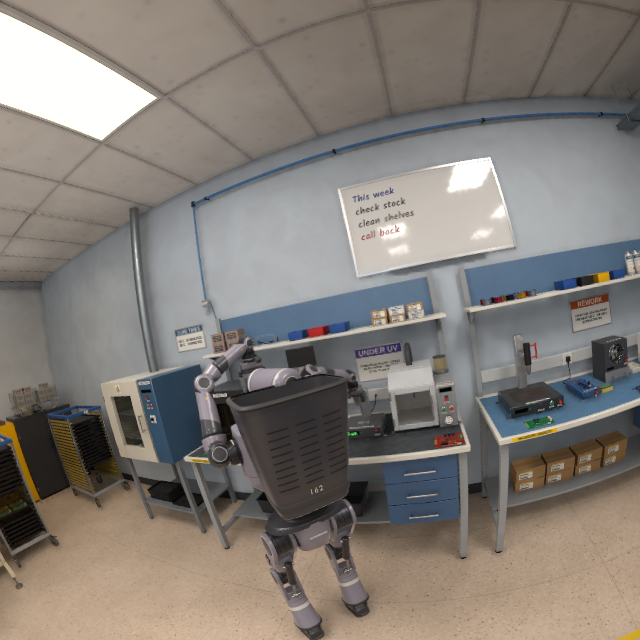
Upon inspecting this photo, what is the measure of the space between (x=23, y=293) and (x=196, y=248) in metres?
3.587

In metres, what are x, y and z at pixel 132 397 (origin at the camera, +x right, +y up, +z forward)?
(-1.498, -0.619, 2.166)

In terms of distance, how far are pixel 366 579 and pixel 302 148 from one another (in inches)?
123.32

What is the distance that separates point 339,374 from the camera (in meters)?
1.655

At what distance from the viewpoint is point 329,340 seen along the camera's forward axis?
235.0 cm

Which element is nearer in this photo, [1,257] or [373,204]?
[373,204]

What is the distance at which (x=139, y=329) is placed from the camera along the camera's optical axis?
9.669 feet

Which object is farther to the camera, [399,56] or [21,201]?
[21,201]

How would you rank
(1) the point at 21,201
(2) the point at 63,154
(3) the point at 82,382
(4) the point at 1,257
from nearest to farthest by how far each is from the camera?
(2) the point at 63,154, (1) the point at 21,201, (4) the point at 1,257, (3) the point at 82,382

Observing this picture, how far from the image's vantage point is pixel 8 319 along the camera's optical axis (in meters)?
3.072

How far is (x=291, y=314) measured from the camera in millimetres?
2383

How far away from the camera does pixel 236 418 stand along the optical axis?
3.056ft

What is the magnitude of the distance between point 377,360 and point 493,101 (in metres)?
2.291

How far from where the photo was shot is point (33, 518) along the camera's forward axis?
5.298 ft

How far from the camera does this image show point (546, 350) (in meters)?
1.874

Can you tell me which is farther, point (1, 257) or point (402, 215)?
point (1, 257)

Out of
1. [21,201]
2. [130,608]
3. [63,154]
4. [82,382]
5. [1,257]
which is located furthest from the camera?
[82,382]

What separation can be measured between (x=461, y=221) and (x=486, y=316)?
0.690 metres

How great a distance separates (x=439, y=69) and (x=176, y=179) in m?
2.284

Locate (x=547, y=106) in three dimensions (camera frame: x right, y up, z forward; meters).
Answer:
(1.857, 1.742, 1.679)

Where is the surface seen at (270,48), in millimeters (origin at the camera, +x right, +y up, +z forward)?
(-262, 1437, 1223)

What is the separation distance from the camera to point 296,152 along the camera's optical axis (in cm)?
233.0

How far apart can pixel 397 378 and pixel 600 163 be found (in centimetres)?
241.0
